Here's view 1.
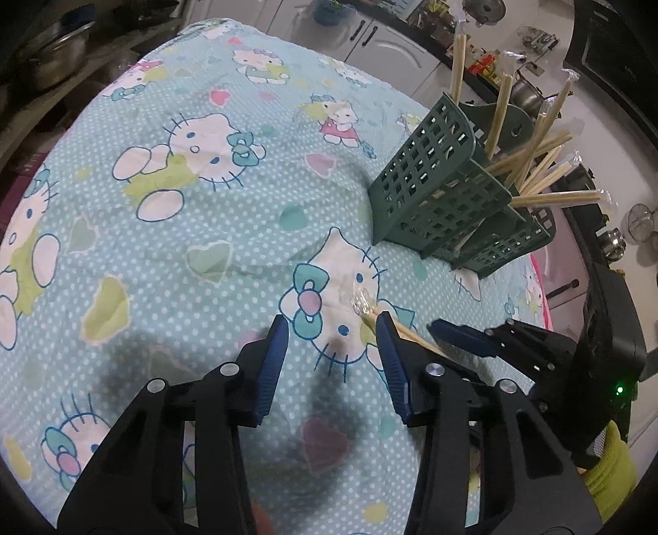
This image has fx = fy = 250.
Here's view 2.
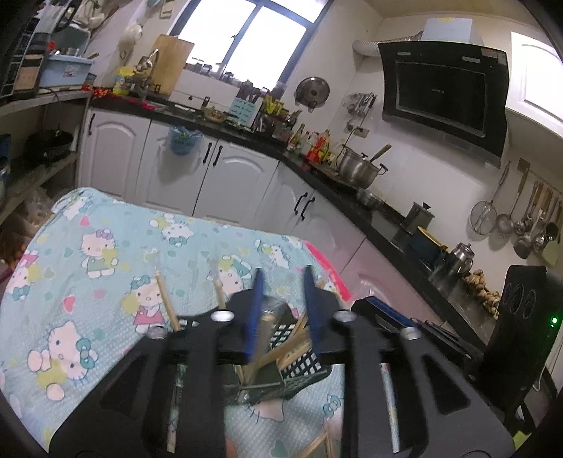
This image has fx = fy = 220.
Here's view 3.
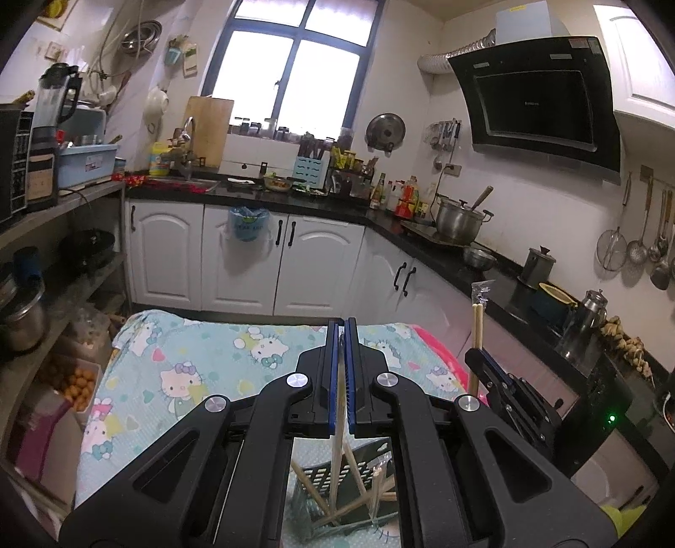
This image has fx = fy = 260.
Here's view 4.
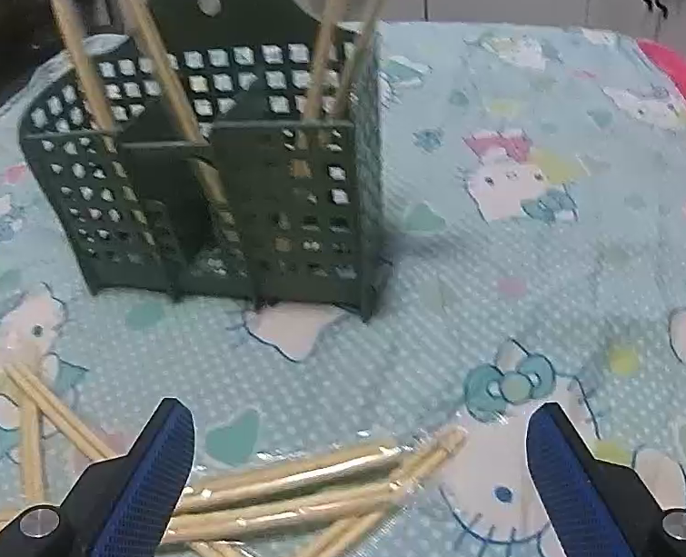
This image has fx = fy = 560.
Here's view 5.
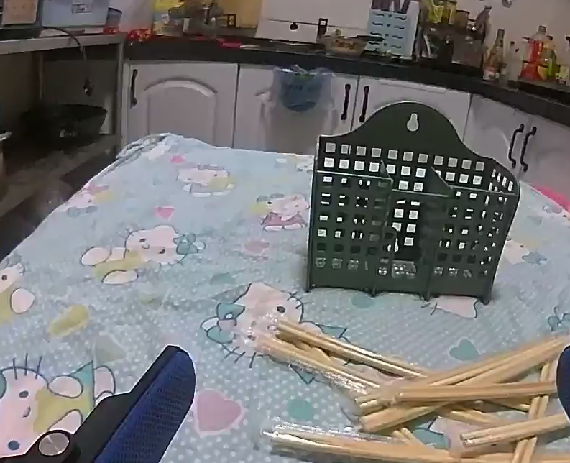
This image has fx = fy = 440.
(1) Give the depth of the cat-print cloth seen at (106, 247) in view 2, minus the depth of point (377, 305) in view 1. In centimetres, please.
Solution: 14.0 cm
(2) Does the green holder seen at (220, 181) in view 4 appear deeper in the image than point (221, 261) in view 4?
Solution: no
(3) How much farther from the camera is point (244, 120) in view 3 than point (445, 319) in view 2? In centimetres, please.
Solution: 106.0 cm
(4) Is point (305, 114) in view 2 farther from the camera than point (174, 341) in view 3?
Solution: yes
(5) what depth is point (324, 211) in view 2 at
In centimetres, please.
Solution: roughly 91.2 cm
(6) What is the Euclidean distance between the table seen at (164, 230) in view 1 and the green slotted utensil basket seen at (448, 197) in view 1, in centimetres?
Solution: roughly 19.0 cm
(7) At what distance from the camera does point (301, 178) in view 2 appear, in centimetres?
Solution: roughly 109.4 cm
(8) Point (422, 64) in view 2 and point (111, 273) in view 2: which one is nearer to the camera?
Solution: point (111, 273) in view 2
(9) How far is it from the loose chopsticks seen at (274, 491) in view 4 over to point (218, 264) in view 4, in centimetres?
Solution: roughly 12.9 cm
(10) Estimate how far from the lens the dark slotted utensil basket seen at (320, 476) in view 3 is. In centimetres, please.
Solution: roughly 21.2 cm
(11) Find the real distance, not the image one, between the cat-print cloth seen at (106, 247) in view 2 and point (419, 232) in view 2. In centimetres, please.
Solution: roughly 89.8 cm
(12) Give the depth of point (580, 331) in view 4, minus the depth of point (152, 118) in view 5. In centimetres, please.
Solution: -125.1 cm
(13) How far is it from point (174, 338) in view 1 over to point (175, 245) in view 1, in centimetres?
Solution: roughly 5.5 cm
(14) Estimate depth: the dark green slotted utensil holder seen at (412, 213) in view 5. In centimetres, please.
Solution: roughly 36.8 cm
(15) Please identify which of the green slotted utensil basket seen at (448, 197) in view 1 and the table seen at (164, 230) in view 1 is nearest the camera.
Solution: the table
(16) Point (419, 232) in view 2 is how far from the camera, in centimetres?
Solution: roughly 65.8 cm
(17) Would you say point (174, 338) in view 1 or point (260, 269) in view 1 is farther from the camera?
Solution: point (260, 269) in view 1
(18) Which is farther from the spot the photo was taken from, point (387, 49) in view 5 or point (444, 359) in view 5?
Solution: point (387, 49) in view 5
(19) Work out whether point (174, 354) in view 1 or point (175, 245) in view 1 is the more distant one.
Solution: point (175, 245) in view 1
